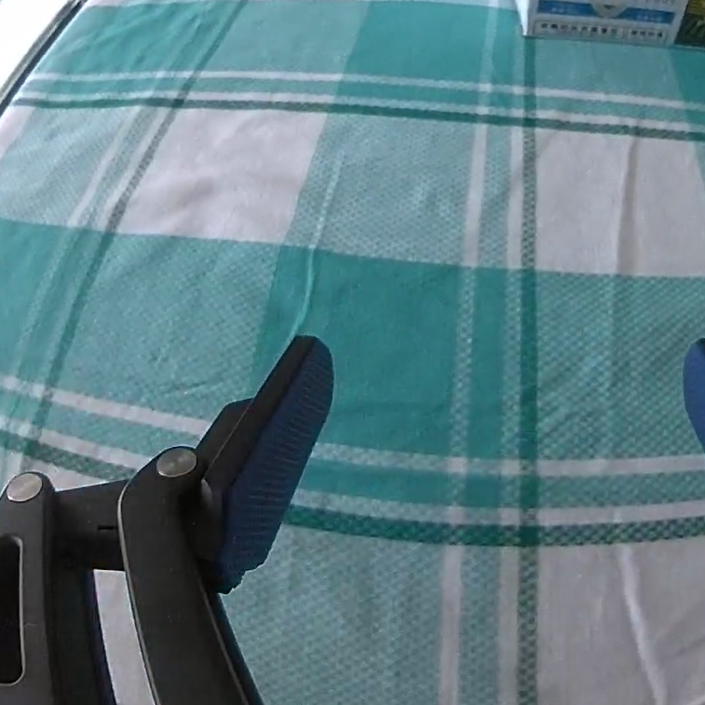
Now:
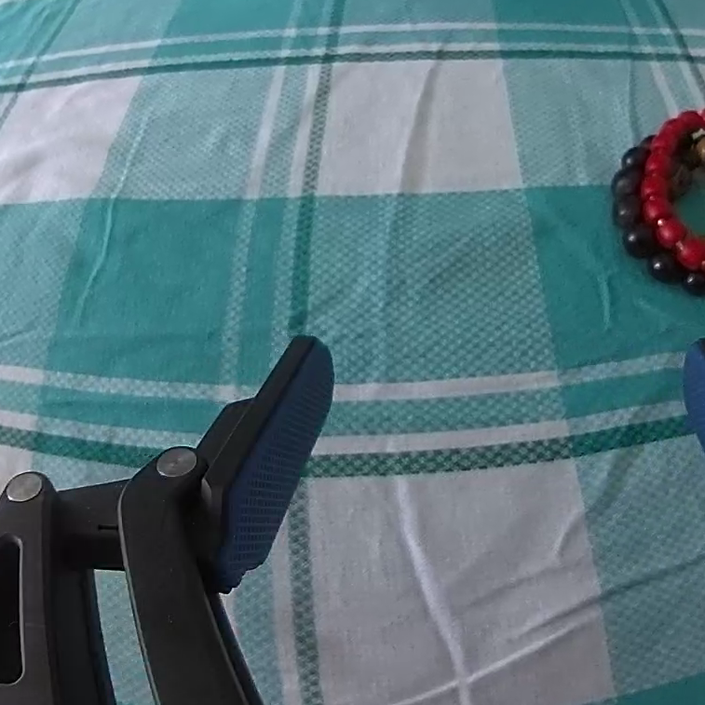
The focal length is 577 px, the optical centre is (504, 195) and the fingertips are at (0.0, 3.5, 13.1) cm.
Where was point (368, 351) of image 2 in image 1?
[597, 429]
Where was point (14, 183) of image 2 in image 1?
[182, 212]
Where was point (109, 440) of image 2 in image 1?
[322, 506]
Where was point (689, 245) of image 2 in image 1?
out of view
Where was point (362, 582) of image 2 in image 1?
[584, 639]
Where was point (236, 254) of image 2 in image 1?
[459, 324]
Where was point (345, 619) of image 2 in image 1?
[566, 673]
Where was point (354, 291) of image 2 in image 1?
[581, 370]
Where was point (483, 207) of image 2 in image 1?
[692, 293]
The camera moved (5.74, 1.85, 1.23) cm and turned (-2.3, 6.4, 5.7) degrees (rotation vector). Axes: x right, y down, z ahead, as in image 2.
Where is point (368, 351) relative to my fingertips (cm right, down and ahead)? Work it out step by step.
In image 1: (597, 429)
Lens distortion: too large to triangulate
Estimated depth: about 16.4 cm
Right of the camera: about -4.0 cm
Down from the camera: about 4.7 cm
From the fingertips = (right, down, depth) - fingertips = (-4.0, 4.7, 16.4) - (0.0, 3.5, 13.1) = (-4.0, 1.2, 3.3) cm
Between the fingers? no
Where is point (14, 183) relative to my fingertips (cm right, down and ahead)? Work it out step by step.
In image 1: (182, 212)
Lens distortion: too large to triangulate
Estimated depth: about 17.8 cm
Right of the camera: about -20.7 cm
Down from the camera: about -0.5 cm
From the fingertips = (right, down, depth) - fingertips = (-20.7, -0.5, 17.8) - (0.0, 3.5, 13.1) = (-20.7, -4.0, 4.7) cm
Between the fingers? no
